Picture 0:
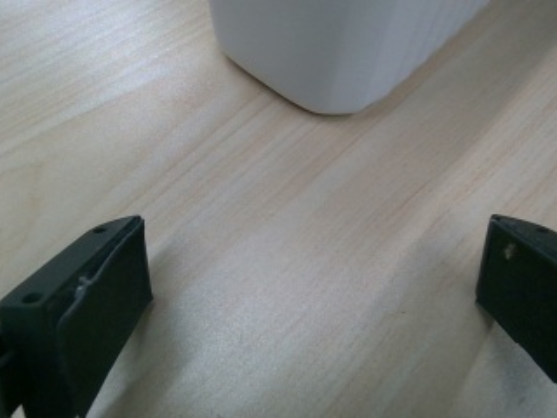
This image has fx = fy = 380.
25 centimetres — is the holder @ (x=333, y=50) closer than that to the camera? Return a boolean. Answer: True
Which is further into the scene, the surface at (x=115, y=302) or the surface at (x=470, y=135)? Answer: The surface at (x=470, y=135).
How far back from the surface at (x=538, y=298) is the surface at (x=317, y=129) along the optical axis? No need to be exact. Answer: 7 centimetres.
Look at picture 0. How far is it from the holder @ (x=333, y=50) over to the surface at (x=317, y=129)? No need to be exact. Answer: 3 centimetres.
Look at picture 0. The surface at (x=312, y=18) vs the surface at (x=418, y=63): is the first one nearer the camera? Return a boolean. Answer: True
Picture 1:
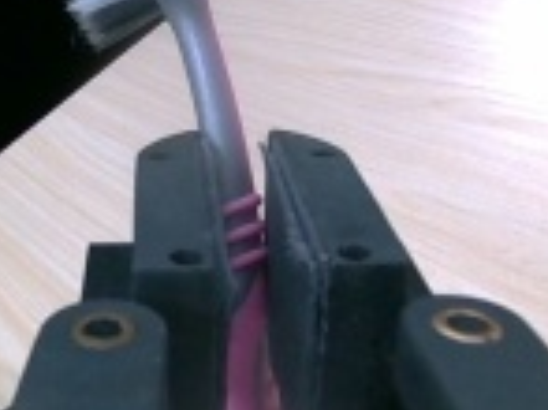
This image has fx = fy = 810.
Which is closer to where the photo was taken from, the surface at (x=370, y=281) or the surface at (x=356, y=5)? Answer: The surface at (x=370, y=281).
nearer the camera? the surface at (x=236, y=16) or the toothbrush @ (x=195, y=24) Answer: The toothbrush @ (x=195, y=24).
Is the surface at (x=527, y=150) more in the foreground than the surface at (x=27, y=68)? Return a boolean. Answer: True
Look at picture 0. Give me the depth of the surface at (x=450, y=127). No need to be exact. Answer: 14 centimetres.
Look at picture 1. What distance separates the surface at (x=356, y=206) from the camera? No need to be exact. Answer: 9 centimetres.
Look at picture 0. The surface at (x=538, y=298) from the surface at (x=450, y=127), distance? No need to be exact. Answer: 8 centimetres.
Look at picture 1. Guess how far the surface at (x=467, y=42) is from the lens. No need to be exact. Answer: 47 centimetres.
